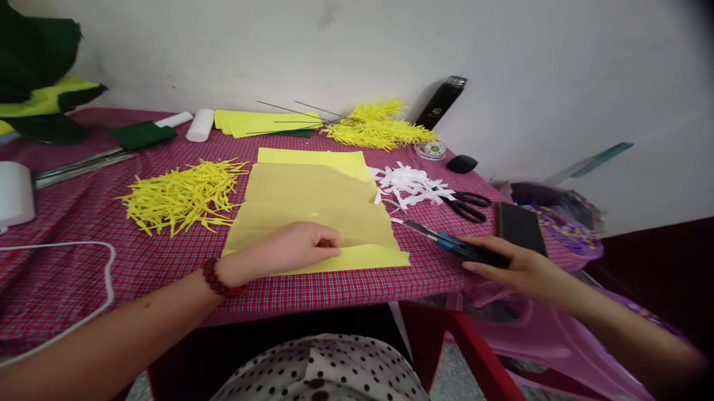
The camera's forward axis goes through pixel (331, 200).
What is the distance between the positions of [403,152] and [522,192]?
128.2 cm

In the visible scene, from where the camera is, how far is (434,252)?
0.928 feet

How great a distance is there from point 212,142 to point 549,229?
3.859 ft

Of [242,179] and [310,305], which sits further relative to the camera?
[242,179]

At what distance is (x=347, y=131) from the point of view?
18.36 inches

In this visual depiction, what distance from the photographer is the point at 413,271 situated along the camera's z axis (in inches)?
10.06

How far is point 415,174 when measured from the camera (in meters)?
0.378

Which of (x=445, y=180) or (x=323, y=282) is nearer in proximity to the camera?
(x=323, y=282)

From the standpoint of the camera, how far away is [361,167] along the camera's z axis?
407mm

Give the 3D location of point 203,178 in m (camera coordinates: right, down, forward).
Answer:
(-0.214, -0.048, 0.296)

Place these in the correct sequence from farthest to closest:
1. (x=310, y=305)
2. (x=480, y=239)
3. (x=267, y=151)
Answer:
(x=267, y=151) > (x=480, y=239) > (x=310, y=305)

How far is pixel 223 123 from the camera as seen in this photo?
1.467 feet

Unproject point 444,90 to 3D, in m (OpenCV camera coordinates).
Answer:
(0.301, -0.388, 0.471)

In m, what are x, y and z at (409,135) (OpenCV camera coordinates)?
(0.211, -0.234, 0.481)

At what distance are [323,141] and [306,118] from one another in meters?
0.111

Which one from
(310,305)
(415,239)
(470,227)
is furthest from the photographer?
(470,227)

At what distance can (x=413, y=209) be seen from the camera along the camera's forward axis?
1.132ft

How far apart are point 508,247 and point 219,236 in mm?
388

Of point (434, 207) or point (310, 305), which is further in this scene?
point (434, 207)

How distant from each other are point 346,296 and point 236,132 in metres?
0.510

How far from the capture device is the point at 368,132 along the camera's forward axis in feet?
1.536

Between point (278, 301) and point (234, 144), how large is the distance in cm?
43.0

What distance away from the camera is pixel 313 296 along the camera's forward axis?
216mm
